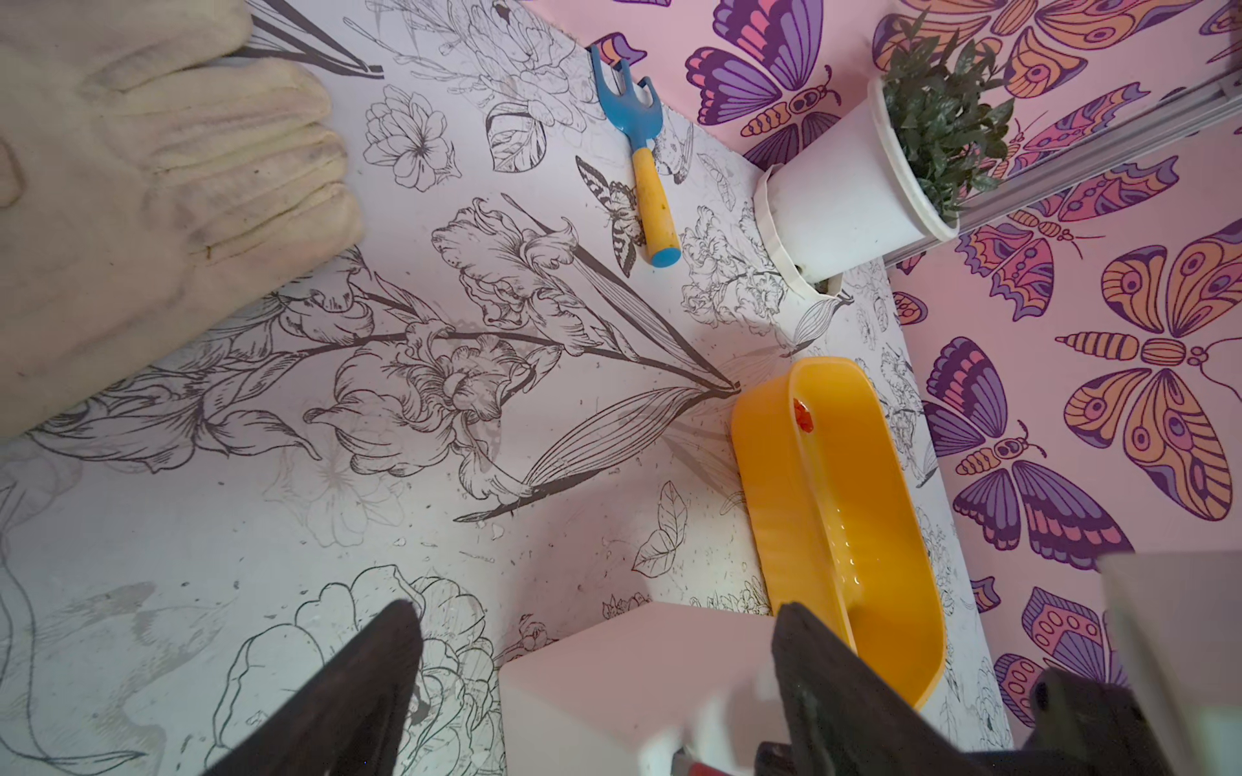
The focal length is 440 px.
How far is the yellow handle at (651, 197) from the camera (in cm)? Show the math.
True size ≈ 10.5 cm
Edges: (639, 149), (668, 265)
Size in the image = √((668 - 639)² + (265 - 149)²) = 120 px
Depth = focal length · true size / size in the image = 440 · 10.5 / 120 = 38.5 cm
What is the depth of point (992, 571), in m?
0.63
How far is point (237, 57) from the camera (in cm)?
21.4
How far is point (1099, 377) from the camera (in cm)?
56.9
